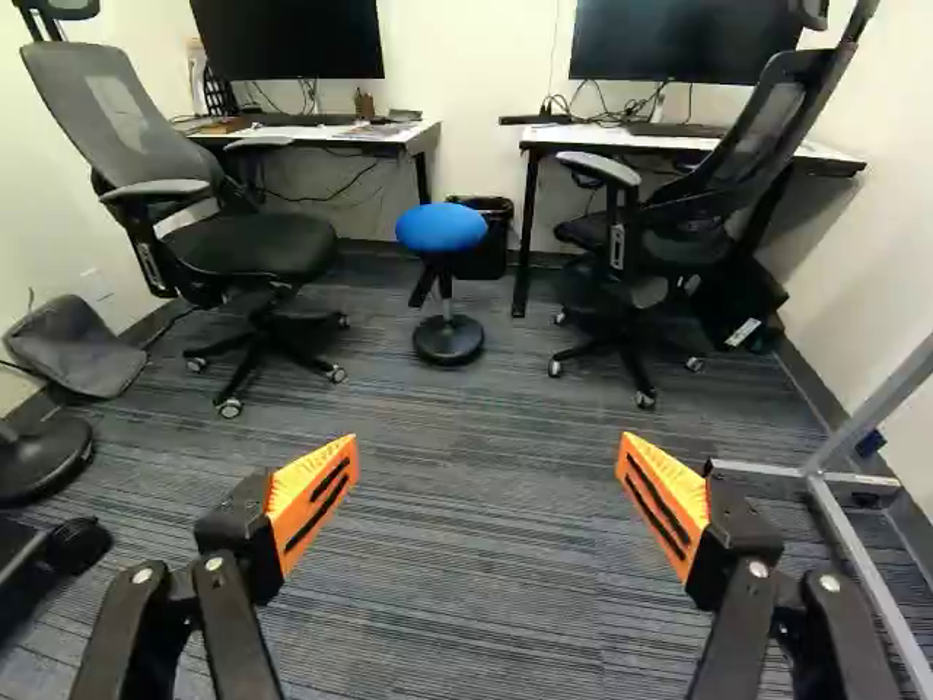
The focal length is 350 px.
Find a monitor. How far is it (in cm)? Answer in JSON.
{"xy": [627, 40], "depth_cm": 131.8}
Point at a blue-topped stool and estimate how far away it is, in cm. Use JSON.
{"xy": [439, 232], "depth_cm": 110.3}
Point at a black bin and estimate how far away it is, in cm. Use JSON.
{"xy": [484, 263], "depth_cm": 199.3}
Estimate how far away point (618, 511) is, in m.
1.020
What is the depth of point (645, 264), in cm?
106.3
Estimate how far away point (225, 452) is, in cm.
116.1
